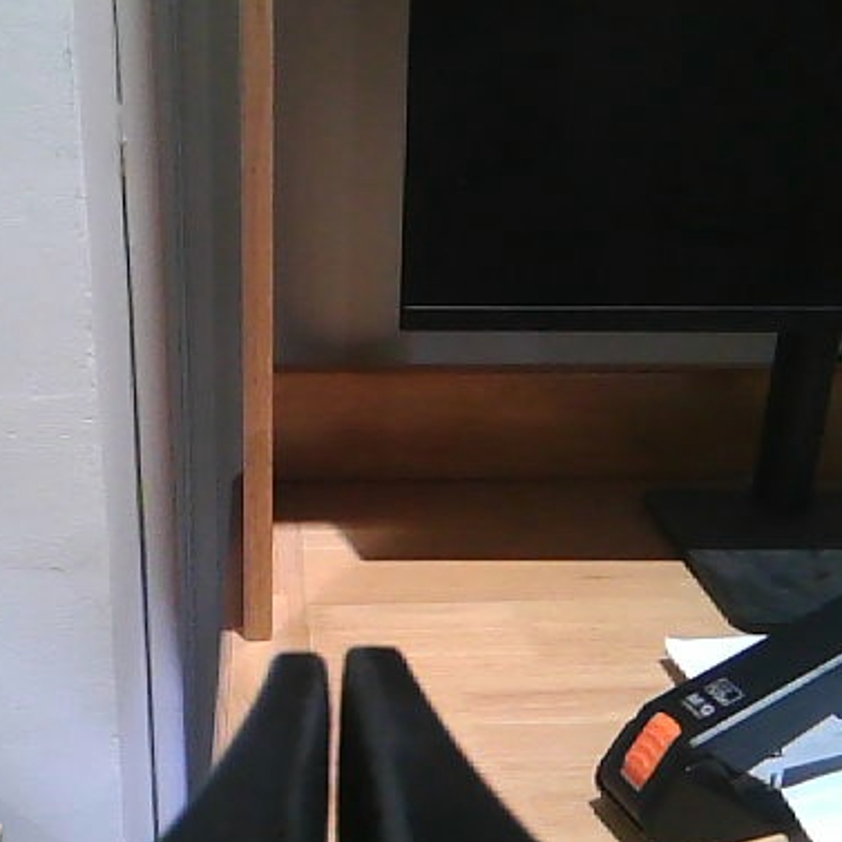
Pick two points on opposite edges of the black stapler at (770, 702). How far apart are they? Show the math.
Physical size ≈ 6.2 cm
Edges: (744, 653), (812, 777)
Apparent size = √((812 − 744)² + (777 − 653)²) = 141 px
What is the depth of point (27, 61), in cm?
46.4
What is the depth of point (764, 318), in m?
0.58
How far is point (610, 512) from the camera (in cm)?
74.2
